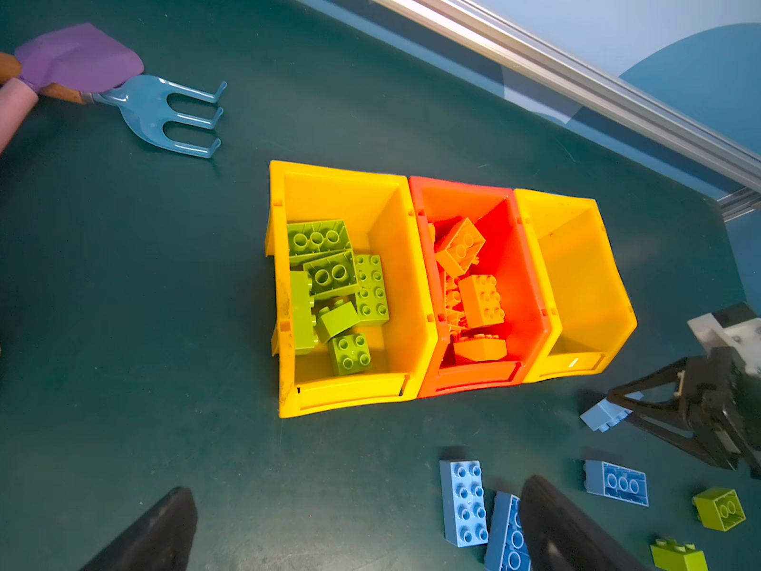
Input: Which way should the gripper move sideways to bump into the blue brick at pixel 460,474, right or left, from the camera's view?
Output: right
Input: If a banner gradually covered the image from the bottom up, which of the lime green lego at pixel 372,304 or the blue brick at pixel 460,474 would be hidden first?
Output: the blue brick
